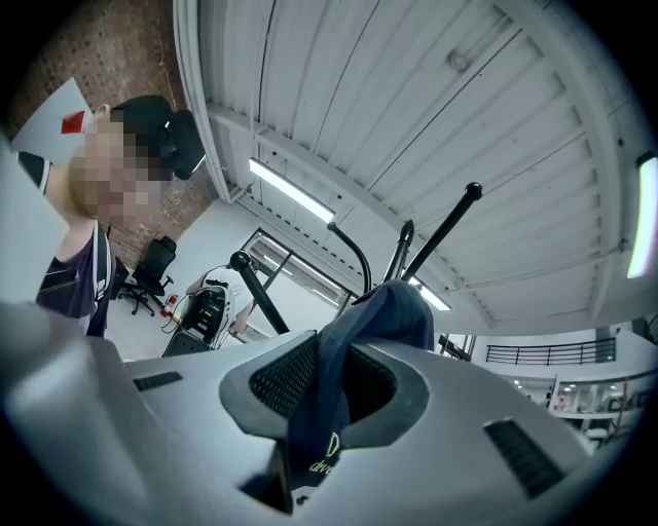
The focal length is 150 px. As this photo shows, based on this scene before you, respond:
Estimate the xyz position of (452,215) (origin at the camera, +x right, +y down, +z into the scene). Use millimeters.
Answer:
(156, -55, 157)

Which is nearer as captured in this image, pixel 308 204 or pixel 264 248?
pixel 308 204

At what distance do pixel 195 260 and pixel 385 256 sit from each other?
354.1 centimetres

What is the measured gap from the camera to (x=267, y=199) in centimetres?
280.1

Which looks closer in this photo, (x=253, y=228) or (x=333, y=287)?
(x=253, y=228)

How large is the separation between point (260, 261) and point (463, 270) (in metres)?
3.579

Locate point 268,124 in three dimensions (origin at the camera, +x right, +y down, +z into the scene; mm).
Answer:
(-651, -1525, 1371)

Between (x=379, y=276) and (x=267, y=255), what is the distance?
243.0cm

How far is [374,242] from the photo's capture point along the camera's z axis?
7.400 feet

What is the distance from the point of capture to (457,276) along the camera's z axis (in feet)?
5.776

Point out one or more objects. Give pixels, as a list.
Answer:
- dark blue cap (386, 308)

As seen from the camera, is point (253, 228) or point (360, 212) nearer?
point (360, 212)

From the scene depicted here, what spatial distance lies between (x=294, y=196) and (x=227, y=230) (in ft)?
6.887

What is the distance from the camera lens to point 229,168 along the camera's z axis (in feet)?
8.037

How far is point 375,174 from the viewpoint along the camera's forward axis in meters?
1.368

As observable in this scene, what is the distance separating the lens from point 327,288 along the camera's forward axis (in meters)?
3.538

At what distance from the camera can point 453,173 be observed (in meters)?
0.943

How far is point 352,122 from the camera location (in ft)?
3.438
